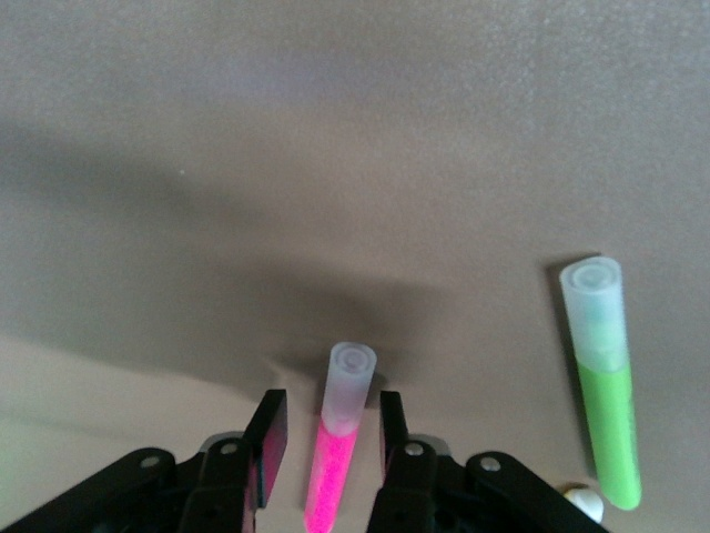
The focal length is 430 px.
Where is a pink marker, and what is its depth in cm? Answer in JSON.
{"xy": [351, 369], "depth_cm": 14.3}
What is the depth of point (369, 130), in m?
0.103
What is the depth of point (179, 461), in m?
0.200
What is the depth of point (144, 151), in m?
0.109
